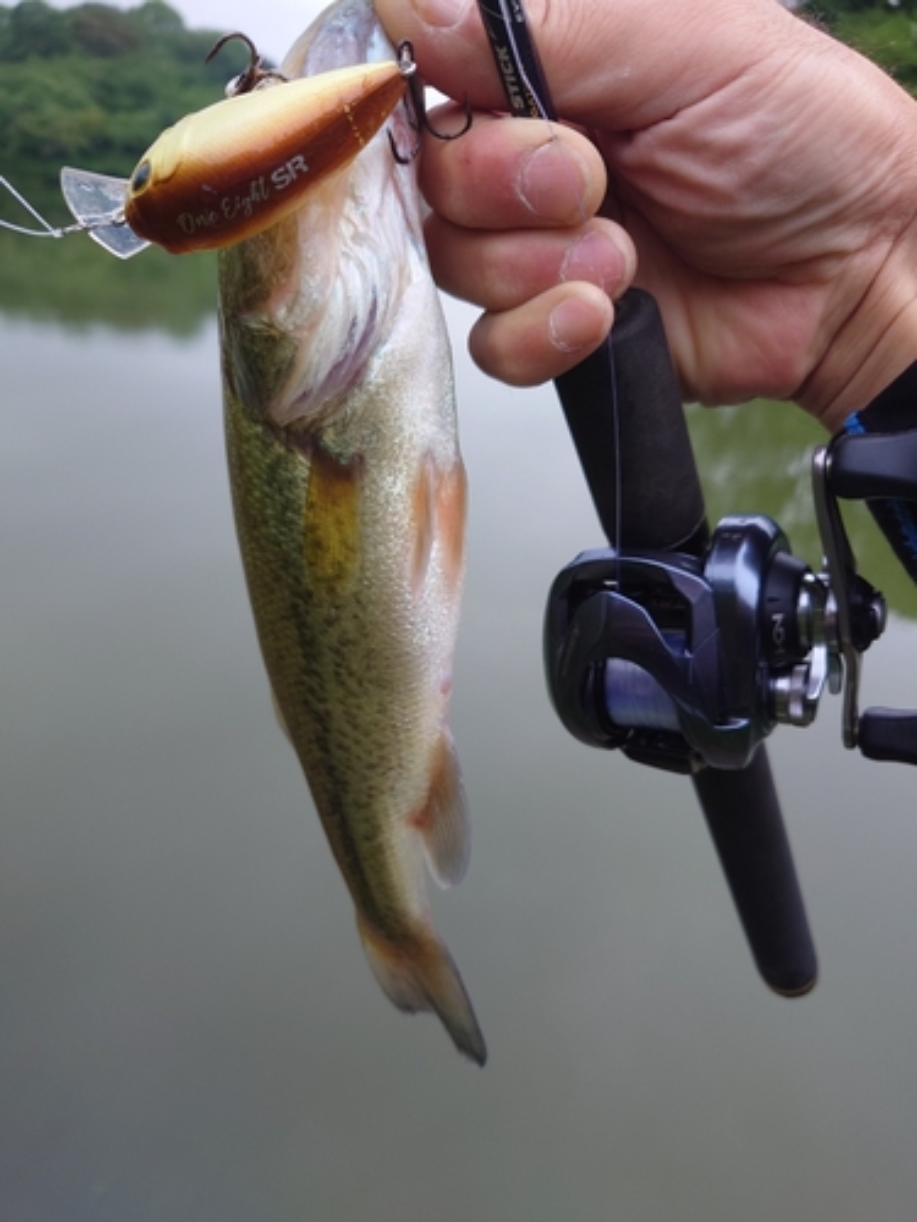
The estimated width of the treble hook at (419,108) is 18 mm.
